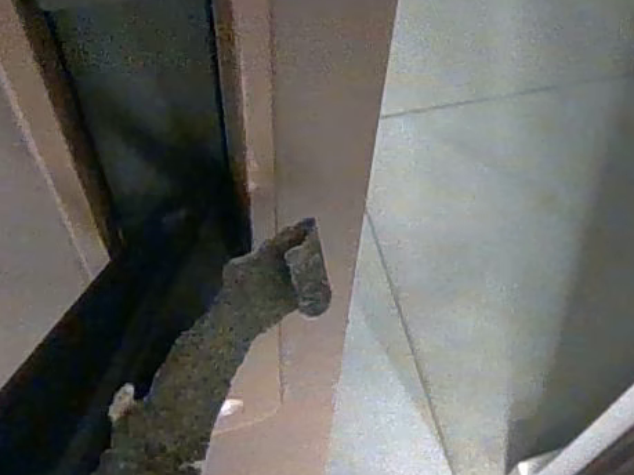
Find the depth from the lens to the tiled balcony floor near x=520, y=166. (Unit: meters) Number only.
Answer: 1.30
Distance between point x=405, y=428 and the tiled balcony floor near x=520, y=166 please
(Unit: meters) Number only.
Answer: 0.42
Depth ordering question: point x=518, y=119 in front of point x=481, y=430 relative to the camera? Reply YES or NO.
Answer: NO
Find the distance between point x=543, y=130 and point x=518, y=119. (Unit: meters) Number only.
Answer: 0.04
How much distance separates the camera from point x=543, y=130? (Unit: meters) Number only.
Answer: 1.32
